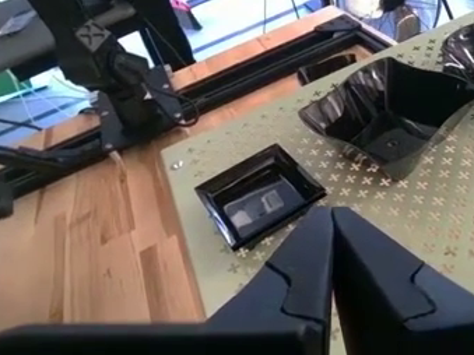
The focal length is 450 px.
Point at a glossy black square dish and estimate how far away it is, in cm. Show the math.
Pixel: (263, 192)
Edge pixels: (214, 223), (302, 168)
Size in pixels = √((302 - 214)² + (223 - 168)²) = 104 px
Actual size ≈ 6.3 cm
Distance = focal length · actual size / size in pixels = 450 · 6.3 / 104 = 27.3 cm
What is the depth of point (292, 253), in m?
0.08
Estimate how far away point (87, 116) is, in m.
0.79
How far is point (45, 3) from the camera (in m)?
0.54
